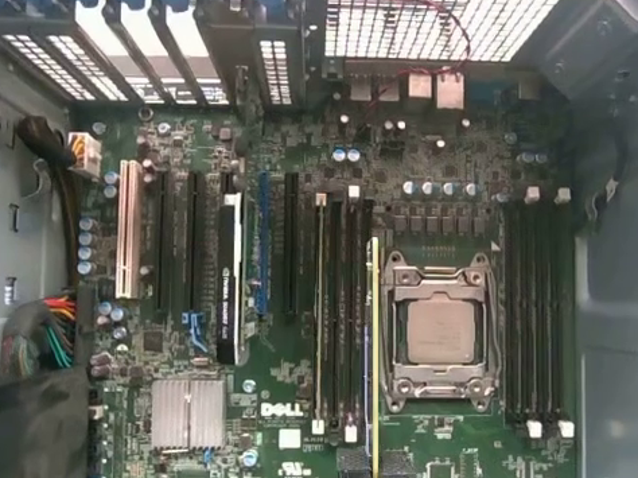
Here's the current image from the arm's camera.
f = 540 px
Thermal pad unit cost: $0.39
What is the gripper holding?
No gripper can be seen holding anything in the photo.
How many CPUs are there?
There is one CPU.
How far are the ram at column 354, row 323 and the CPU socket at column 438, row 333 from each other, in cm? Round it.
5 cm
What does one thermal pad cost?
One thermal pad costs $0.39.
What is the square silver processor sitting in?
The CPU socket on the motherboard.
